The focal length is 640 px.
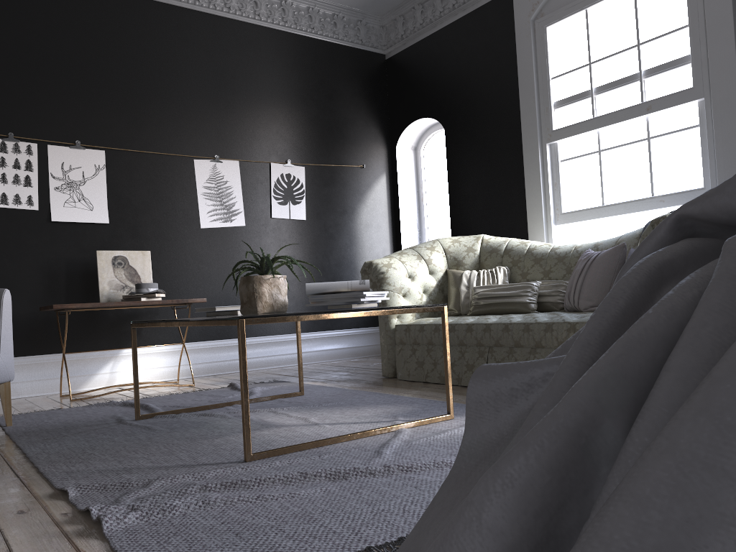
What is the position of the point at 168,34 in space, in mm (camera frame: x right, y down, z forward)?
(-1875, -2386, 5990)

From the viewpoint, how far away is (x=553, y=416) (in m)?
0.50

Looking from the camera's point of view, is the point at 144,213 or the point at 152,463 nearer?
the point at 152,463

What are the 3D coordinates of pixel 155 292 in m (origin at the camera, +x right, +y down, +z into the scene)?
(-1.71, 0.03, 5.12)

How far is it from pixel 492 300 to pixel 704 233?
392 cm

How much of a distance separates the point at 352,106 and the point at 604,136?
3.01 metres

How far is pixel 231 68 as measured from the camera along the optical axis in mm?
6351

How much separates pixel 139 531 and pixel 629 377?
158cm

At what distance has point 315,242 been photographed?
6.82 metres

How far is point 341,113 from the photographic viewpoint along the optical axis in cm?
711

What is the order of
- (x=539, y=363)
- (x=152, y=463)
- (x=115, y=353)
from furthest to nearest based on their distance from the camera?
(x=115, y=353) → (x=152, y=463) → (x=539, y=363)

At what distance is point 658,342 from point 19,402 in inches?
204

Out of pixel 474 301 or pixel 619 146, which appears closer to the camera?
pixel 474 301

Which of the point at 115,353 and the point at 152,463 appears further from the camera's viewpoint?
the point at 115,353

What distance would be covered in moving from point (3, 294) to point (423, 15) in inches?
204

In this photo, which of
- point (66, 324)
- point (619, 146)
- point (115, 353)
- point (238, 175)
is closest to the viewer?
point (66, 324)

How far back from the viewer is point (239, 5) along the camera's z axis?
6.40 meters

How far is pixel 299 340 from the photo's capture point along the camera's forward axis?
4.23 m

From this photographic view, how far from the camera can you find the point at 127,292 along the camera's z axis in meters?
5.33

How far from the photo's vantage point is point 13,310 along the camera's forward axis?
16.8ft

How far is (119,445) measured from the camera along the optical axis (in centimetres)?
289

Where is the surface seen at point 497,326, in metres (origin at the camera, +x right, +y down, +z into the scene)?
(0.83, 0.24, 4.06)

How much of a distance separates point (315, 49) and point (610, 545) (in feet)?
23.5
